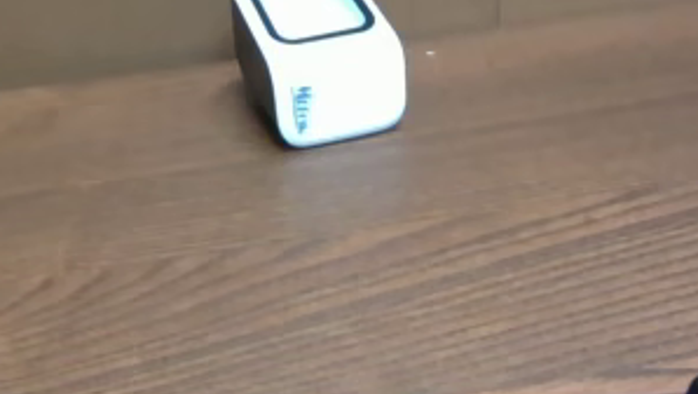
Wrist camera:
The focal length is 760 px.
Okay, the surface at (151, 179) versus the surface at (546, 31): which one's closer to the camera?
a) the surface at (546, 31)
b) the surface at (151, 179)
b
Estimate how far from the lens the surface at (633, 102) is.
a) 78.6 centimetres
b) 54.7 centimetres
b
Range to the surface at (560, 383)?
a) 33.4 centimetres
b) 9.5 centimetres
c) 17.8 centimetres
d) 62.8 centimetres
a
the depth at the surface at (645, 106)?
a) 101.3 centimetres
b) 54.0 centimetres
b
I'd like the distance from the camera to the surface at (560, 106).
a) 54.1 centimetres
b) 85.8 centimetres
a
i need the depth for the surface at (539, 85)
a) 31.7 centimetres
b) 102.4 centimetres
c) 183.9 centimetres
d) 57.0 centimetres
d
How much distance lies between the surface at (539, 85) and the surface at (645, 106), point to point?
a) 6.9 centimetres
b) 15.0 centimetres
a
